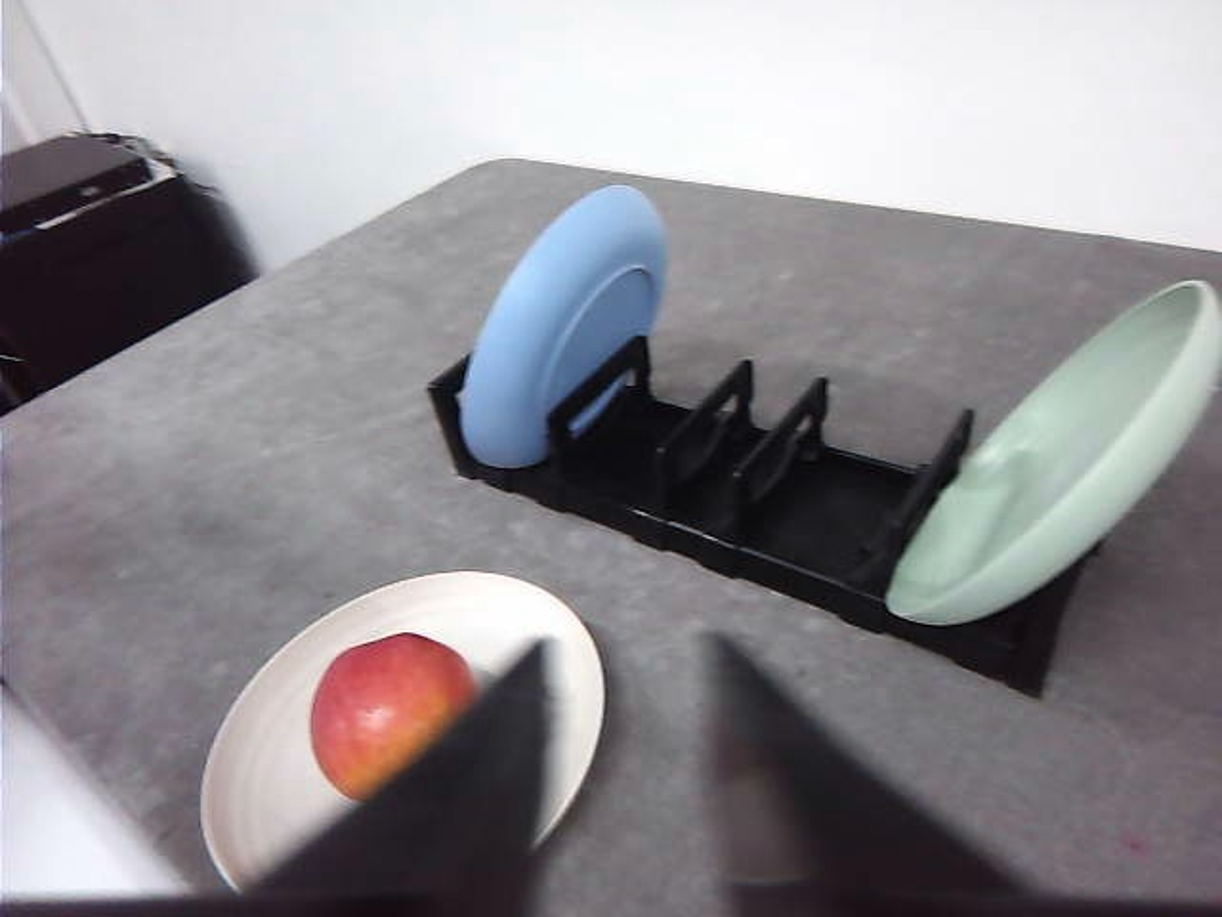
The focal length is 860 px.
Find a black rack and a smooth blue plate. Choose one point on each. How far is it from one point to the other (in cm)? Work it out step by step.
Black rack: at (795, 514), depth ≈ 52.9 cm
Smooth blue plate: at (583, 291), depth ≈ 49.1 cm
Difference across the image ≈ 18.2 cm
Depth difference = 52.9 − 49.1 = 3.8 cm
Straight-line distance = √(difference across the image² + depth difference²) = √(18.2² + 3.8²) = 18.6 cm
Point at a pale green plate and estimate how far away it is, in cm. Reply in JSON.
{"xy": [986, 524], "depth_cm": 46.0}
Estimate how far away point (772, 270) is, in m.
0.789
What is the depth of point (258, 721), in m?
0.460
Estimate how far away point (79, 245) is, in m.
1.519
